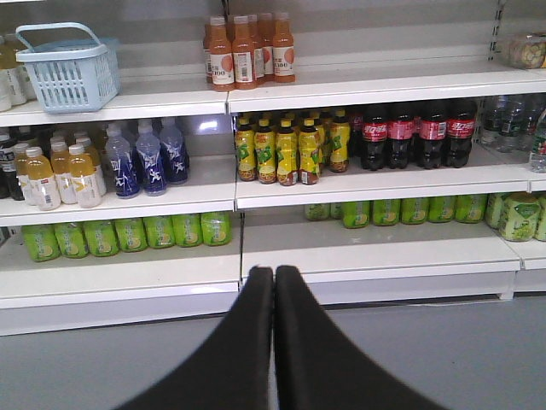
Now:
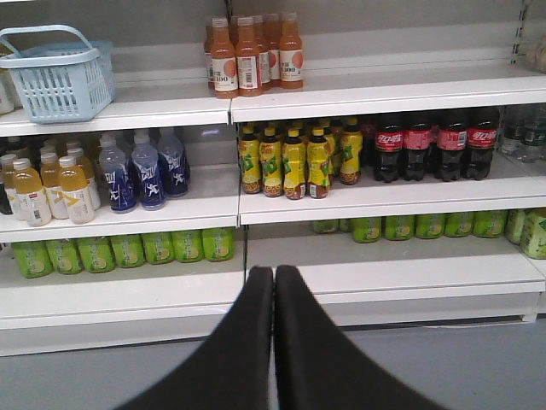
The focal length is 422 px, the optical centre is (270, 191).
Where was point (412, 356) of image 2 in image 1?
[397, 331]
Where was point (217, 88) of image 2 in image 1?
[215, 81]
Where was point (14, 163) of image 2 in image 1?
[27, 151]
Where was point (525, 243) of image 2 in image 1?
[502, 226]
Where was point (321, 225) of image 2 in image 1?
[313, 213]
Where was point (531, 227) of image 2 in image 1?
[508, 212]
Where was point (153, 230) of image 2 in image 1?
[155, 213]
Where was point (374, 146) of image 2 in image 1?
[362, 137]
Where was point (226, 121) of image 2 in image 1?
[224, 112]
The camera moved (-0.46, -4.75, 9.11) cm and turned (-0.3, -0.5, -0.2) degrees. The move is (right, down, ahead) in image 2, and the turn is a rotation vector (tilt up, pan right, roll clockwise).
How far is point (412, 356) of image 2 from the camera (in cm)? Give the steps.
Match in image 1: (397, 331)
Lens distortion: small
Corrected for the turn = (397, 331) rotated by (0.3, 0.5, 0.2) degrees = (400, 329)
Disparity in y = 329 − 356 = -27 px
Pixels from centre = 329 − 191 = 138 px
Depth = (focal length × move down − pixels from centre × move ahead) ÷ disparity = (422 × (-4.75) − 138 × 9.11) ÷ (-27) = (-2004.5 − 1257.18) ÷ (-27) = -3261.68 ÷ (-27) = 120.8 cm
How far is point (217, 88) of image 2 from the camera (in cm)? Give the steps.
Match in image 1: (215, 81)
Lens distortion: small
Corrected for the turn = (215, 81) rotated by (0.3, 0.5, 0.2) degrees = (219, 79)
Disparity in y = 79 − 88 = -9 px, too small to triangulate
Estimated depth ≈ 114.1 cm
